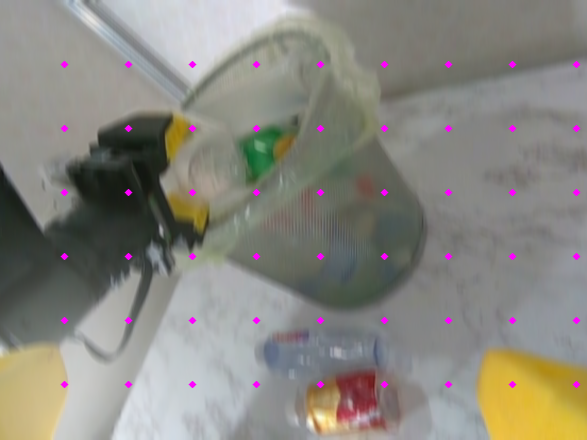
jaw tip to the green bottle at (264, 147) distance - 37.9cm.
